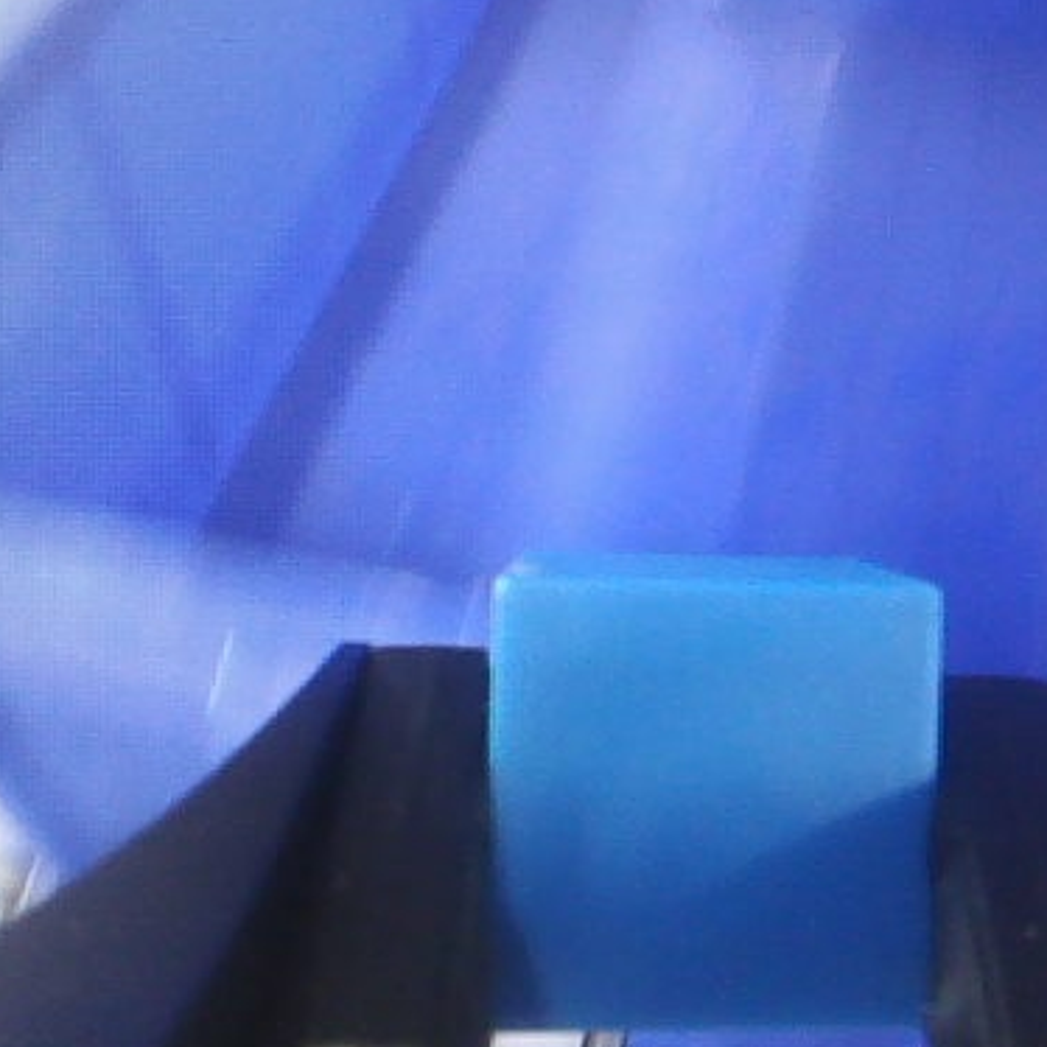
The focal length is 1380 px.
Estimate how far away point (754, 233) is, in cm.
52.2
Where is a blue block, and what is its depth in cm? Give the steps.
Pixel: (718, 723)
Endpoints: (494, 792), (930, 792)
Size in the image = 930 − 494 = 436 px
Actual size ≈ 3.2 cm
Distance from the camera = focal length × actual size ÷ size in the image = 1380 × 3.2 ÷ 436 = 10.1 cm
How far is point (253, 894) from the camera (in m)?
0.08
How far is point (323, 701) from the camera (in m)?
0.10
